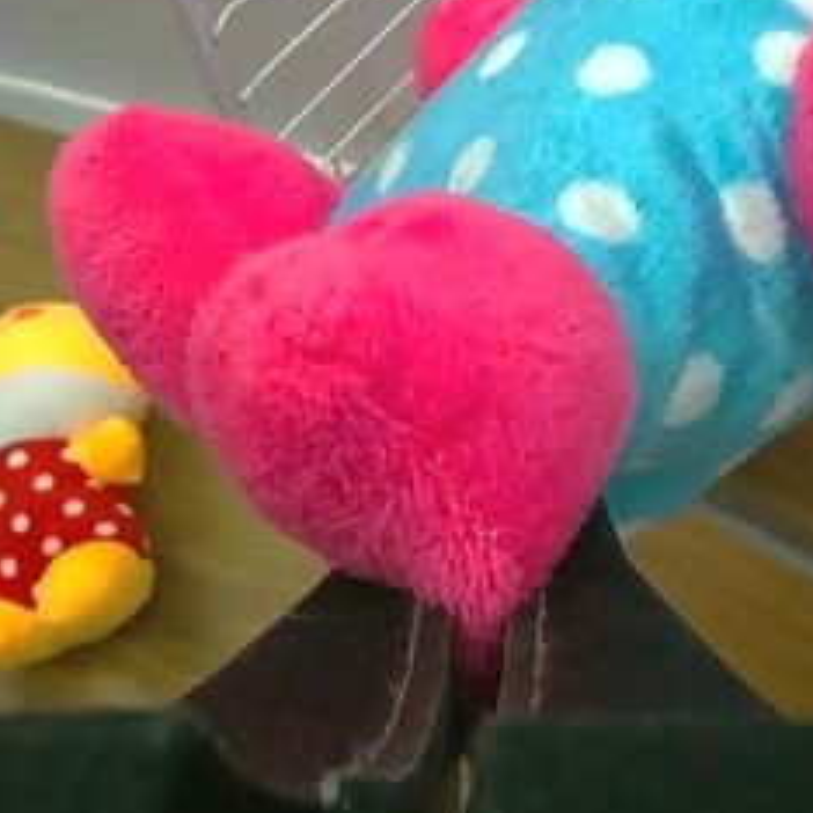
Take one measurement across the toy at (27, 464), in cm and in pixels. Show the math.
Real span ≈ 16.8 cm
Endpoints: (24, 307), (32, 661)
Span in pixels = sqrt((32 - 24)^2 + (661 - 307)^2) = 354 px
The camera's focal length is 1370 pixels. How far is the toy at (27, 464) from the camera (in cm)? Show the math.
Depth = focal length * real span / span in pixels = 1370 * 16.8 / 354 = 65.0 cm
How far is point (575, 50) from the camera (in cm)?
13.0
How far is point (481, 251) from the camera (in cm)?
10.3
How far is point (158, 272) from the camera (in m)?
0.12
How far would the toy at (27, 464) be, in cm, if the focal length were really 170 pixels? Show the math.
Depth = focal length * real span / span in pixels = 170 * 16.8 / 354 = 8.1 cm
